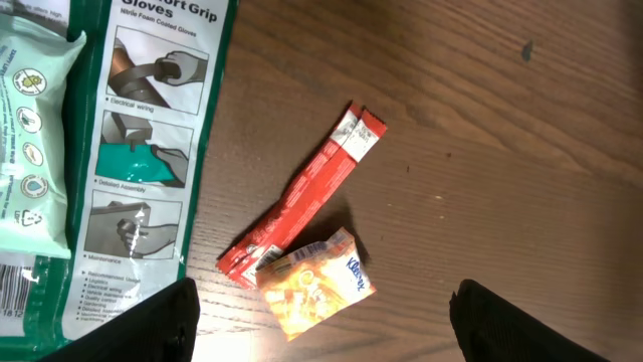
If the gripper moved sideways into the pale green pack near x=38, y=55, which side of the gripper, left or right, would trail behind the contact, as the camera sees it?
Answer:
right
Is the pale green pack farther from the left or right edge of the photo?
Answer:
right
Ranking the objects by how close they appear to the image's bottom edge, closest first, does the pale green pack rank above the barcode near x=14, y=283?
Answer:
no
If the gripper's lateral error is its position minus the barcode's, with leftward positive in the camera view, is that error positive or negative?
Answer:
negative
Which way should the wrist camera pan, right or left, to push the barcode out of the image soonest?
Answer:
right
